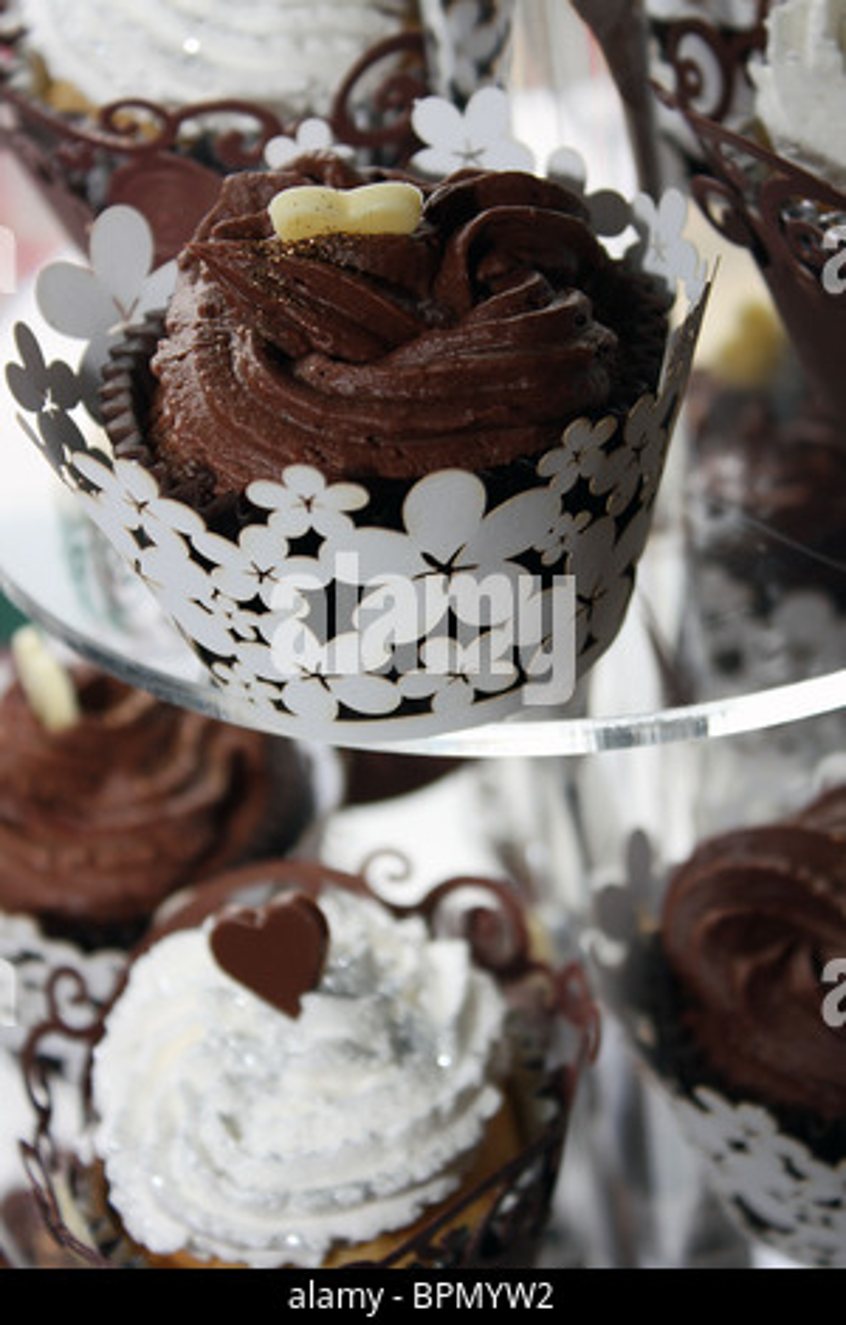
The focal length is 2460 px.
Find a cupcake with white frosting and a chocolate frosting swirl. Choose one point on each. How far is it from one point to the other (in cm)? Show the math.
Cupcake with white frosting: pixel (328, 1083), depth ≈ 35.8 cm
Chocolate frosting swirl: pixel (393, 336), depth ≈ 29.1 cm
Gap in the image plane ≈ 10.1 cm
Depth gap = 35.8 - 29.1 = 6.7 cm
Total distance = √(gap in the image plane² + depth gap²) = √(10.1² + 6.7²) = 12.1 cm
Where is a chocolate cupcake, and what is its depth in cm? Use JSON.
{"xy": [404, 427], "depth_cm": 28.7}
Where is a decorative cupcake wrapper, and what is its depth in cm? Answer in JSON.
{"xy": [452, 1227], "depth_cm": 35.3}
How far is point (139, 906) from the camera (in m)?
0.453
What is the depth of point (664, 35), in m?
0.394
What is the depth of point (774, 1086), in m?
0.358
